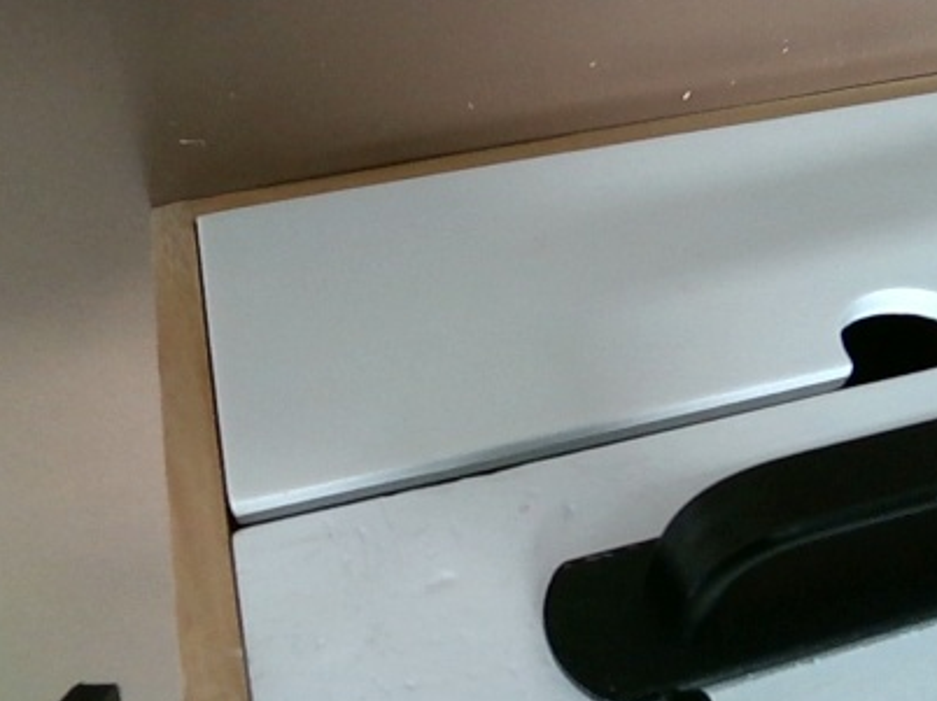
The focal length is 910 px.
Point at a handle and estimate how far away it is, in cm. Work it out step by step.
Location: (861, 555)
Endpoints: (849, 441), (903, 626)
Apparent size = √((903 - 849)² + (626 - 441)²) = 193 px
Physical size ≈ 3.5 cm
Distance = focal length · physical size / apparent size = 910 · 3.5 / 193 = 16.5 cm
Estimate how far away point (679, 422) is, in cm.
20.5
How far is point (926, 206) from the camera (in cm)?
25.3
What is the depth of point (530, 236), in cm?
24.8
